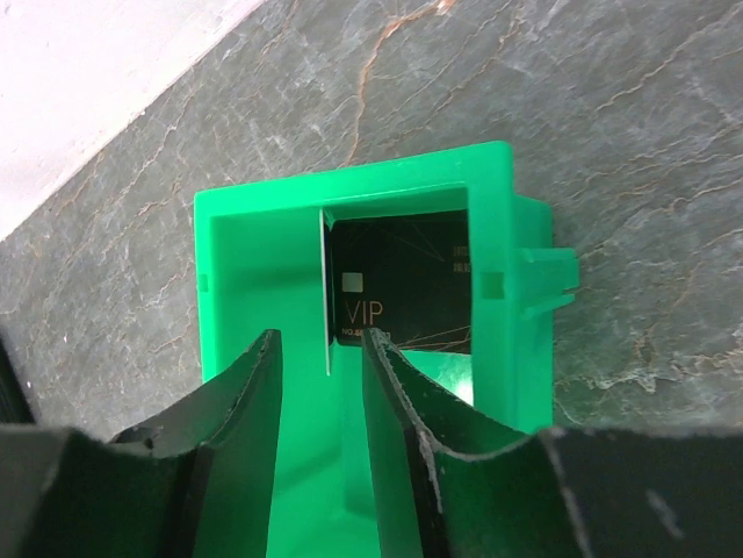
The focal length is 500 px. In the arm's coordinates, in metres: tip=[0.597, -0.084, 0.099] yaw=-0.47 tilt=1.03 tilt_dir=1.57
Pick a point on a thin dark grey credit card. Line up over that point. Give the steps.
Thin dark grey credit card: pixel (398, 256)
Going straight down, the gripper lands at: (408, 324)
Error right in the picture ≈ -0.003 m
Error up in the picture ≈ 0.026 m
Picture right, in the arm's axes = (cos(yaw), sin(yaw)) = (cos(-0.47), sin(-0.47)) = (0.892, -0.453)
Picture up, in the arm's axes = (-sin(yaw), cos(yaw)) = (0.453, 0.892)
Move = error right * picture right + error up * picture up = -0.003 * (0.892, -0.453) + 0.026 * (0.453, 0.892) = (0.009, 0.025) m
Goal = tip + move = (0.597, -0.084) + (0.009, 0.025) = (0.606, -0.059) m
Length of the move = sqrt(0.009^2 + 0.025^2) = 0.027 m
Lined up to begin with (within 0.02 m)? 0.027 >= 0.02, so no
